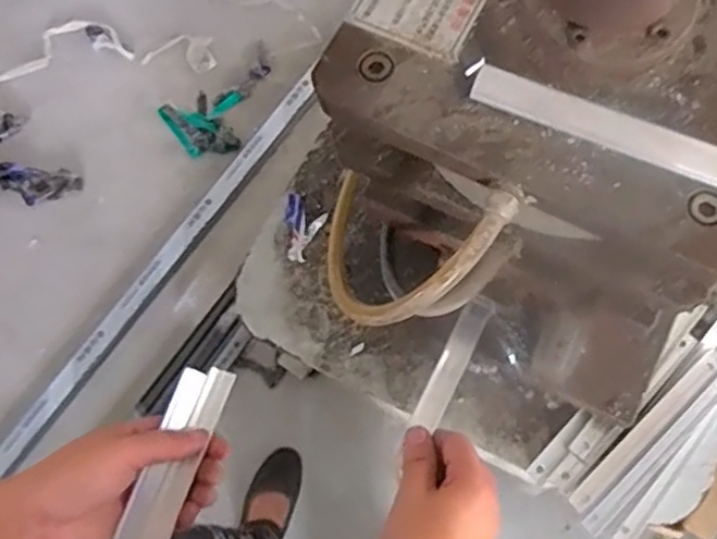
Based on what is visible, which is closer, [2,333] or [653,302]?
[653,302]

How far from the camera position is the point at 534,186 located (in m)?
0.316

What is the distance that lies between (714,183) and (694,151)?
1.7 centimetres

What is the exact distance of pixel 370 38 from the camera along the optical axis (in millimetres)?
349

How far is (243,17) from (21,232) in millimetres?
697

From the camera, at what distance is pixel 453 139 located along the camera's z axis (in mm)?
328

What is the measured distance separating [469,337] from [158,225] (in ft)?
3.979

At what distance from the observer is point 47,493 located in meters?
0.437

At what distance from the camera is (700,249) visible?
0.292m

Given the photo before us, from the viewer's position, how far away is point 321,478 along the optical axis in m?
1.438

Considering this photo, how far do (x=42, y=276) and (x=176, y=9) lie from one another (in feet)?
2.364

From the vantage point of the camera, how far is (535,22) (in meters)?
0.332

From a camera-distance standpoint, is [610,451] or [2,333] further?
[2,333]

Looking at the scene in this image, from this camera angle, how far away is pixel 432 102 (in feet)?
1.097

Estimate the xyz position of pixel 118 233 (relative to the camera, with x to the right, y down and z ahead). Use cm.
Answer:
(-51.5, -7.9, 160.9)

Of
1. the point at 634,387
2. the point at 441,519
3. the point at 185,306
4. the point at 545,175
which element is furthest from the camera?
the point at 185,306

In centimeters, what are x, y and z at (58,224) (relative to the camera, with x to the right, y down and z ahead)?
(-65.0, -9.8, 164.1)

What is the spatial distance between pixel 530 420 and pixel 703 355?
0.148 m

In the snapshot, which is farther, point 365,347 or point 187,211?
point 187,211

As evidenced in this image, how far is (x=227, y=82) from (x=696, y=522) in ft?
4.503

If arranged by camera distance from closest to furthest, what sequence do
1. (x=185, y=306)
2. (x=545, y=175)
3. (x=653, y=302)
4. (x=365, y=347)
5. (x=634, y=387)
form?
(x=545, y=175)
(x=653, y=302)
(x=634, y=387)
(x=365, y=347)
(x=185, y=306)

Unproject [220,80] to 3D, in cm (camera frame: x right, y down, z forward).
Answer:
(-31.8, -44.6, 170.7)

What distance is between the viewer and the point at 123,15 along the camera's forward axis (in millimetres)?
1894
